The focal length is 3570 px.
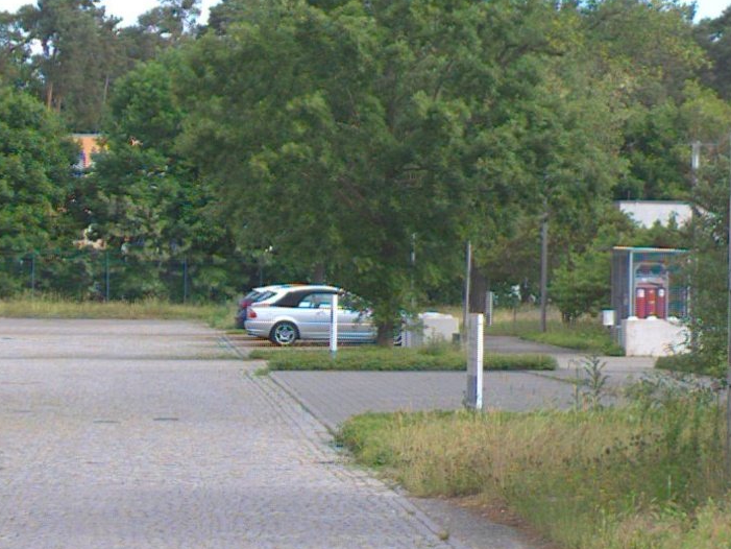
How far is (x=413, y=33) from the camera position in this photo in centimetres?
7303

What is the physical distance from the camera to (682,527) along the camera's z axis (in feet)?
61.2

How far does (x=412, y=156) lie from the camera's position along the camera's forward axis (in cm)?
7361

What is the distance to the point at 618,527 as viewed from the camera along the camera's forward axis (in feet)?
67.6

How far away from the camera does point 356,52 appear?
240 ft

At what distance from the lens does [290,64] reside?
73.9 m

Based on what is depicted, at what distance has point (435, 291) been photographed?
74102 mm

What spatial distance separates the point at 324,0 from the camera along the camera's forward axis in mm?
72549

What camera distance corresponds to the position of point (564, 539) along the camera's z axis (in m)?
21.8
